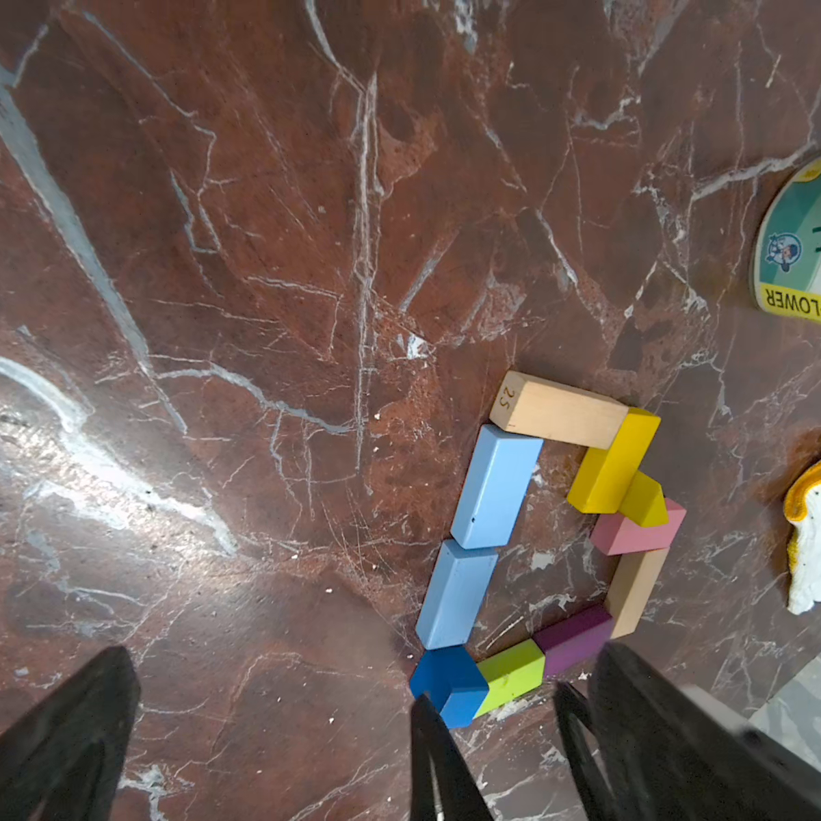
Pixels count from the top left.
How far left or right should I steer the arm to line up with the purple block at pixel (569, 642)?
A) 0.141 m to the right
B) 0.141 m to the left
A
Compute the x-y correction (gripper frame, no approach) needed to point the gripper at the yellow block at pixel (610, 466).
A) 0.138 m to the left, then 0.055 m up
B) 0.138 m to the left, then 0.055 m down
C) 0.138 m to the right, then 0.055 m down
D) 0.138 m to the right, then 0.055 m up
C
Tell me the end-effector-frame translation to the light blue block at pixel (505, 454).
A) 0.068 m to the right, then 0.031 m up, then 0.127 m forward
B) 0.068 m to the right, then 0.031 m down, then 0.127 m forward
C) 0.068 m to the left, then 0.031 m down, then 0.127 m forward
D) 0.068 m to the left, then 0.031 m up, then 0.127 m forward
B
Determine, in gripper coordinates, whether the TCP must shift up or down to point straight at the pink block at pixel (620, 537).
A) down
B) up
A
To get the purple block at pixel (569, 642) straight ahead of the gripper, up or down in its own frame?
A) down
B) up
A
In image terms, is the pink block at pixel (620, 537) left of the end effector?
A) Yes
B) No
B
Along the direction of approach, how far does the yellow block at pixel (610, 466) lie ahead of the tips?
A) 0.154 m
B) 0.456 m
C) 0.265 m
A
